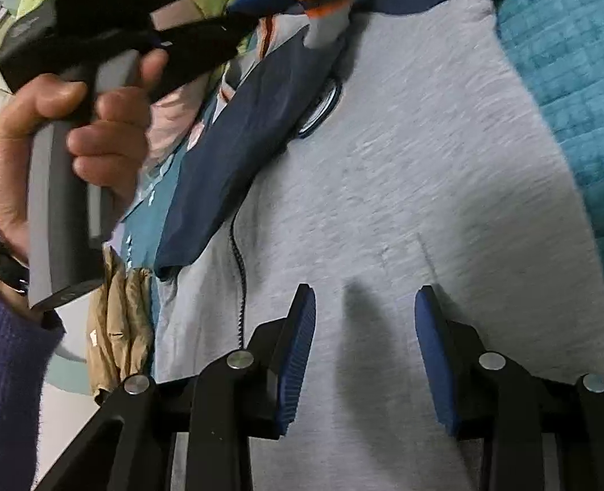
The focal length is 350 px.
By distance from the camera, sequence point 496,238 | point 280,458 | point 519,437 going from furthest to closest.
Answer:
point 280,458 → point 496,238 → point 519,437

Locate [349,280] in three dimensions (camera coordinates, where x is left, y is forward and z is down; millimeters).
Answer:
(-21, 155, 16)

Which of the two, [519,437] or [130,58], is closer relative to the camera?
[519,437]

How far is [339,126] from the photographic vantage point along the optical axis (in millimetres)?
187

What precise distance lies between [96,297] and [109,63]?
1.635ft

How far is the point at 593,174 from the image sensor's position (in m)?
0.077

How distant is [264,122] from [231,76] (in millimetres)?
207

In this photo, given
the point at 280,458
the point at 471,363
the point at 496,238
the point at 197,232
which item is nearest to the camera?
the point at 471,363

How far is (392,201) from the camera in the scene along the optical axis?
0.142 m

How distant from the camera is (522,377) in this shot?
65mm

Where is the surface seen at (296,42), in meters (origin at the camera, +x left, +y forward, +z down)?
(0.010, 0.250, -0.162)

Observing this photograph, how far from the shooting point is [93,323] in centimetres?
50.7

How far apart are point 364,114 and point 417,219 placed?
73mm

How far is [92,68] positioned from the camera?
13.3 centimetres

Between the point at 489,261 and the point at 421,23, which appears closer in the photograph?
the point at 489,261

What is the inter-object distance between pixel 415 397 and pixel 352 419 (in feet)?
0.114

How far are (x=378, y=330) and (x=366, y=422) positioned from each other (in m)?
0.040

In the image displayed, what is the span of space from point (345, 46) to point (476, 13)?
106mm

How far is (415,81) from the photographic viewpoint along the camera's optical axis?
14.1 cm

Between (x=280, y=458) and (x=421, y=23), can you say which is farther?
(x=280, y=458)

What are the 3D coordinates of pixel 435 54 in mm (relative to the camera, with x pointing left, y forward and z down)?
(-58, 132, -86)

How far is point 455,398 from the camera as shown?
0.068 m

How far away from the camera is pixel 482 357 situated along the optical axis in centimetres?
7.5
